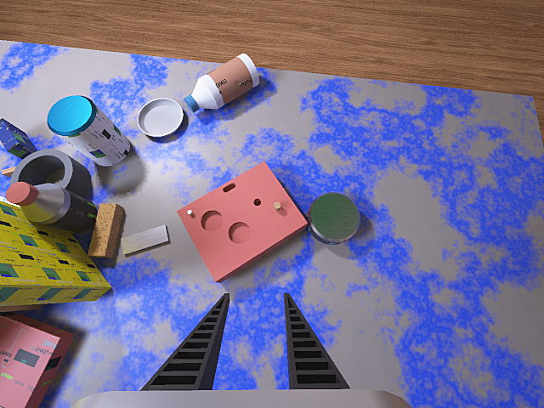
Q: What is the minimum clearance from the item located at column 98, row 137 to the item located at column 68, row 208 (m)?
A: 0.071
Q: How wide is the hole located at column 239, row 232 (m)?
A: 0.035
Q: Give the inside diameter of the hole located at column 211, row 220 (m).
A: 0.035
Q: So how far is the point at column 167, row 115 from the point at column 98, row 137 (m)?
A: 0.143
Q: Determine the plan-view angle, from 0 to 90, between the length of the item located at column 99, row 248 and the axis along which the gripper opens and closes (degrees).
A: 88
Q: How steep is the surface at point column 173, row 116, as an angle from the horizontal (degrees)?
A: 0
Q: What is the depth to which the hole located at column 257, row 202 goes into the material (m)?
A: 0.012
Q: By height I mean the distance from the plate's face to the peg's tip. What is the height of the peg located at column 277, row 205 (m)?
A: 0.013
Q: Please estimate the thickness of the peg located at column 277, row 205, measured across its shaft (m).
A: 0.011
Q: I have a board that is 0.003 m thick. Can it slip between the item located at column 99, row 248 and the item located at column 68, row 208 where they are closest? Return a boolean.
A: true
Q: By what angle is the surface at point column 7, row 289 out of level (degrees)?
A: 90
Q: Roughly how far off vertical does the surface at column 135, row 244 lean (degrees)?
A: 90
